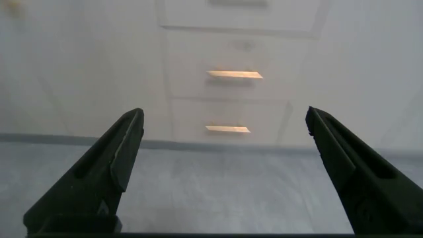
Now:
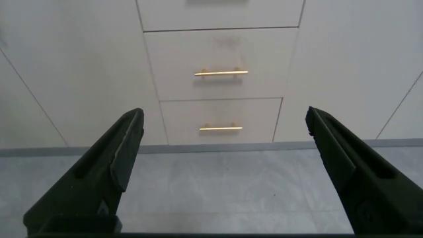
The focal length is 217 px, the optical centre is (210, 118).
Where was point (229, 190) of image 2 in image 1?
[230, 190]
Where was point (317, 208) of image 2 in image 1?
[316, 213]
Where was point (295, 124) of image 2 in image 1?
[299, 130]
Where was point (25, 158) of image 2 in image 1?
[26, 145]
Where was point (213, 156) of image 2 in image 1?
[216, 156]
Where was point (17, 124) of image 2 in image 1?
[22, 110]
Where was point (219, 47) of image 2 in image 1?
[233, 48]
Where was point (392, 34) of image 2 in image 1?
[402, 48]
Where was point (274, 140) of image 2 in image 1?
[278, 144]
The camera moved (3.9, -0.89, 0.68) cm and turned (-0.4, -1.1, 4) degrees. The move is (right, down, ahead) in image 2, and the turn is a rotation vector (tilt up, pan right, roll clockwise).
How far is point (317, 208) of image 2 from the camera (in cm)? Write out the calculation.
Match in image 1: (316, 213)
Lens distortion: small
Corrected for the turn = (316, 213) rotated by (0.4, 1.1, -4) degrees = (327, 204)
Parallax in x = 327 − 317 = 10 px
Pixels from centre = 327 − 210 = 117 px
Depth = (focal length × move right − pixels from centre × move ahead) / parallax = (217 × 3.9 − 117 × 0.68) / 10 = (846.3 − 79.56) / 10 = 766.74 / 10 = 76.7 cm
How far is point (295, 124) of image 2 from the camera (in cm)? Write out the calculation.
Match in image 1: (299, 130)
Lens distortion: small
Corrected for the turn = (299, 130) rotated by (0.4, 1.1, -4) degrees = (304, 122)
Parallax in x = 304 − 295 = 9 px, too small to triangulate
Depth by eye ≈ 82.1 cm
